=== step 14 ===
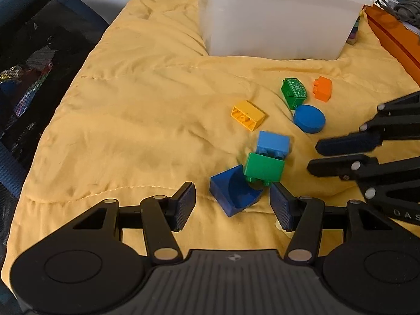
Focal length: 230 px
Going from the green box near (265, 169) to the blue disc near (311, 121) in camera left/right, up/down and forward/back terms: 0.062 m to the right, 0.043 m up and 0.066 m forward.
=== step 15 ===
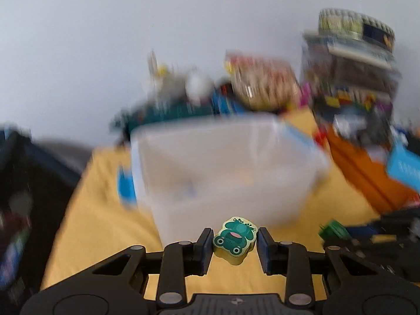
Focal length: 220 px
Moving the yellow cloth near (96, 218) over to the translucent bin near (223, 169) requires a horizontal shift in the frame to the right.
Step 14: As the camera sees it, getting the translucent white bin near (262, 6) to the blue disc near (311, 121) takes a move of 0.052 m to the right, 0.141 m down and 0.000 m back.
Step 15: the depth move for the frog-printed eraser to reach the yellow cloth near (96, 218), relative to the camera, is farther
